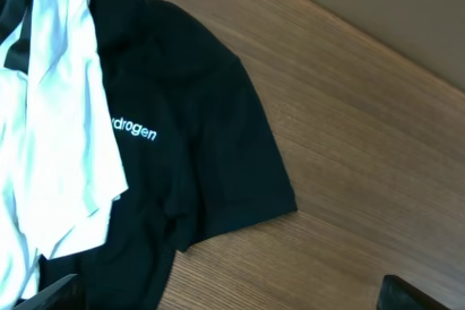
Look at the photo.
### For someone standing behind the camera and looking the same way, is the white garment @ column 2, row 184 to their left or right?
Left

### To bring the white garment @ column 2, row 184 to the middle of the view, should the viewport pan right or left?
Left

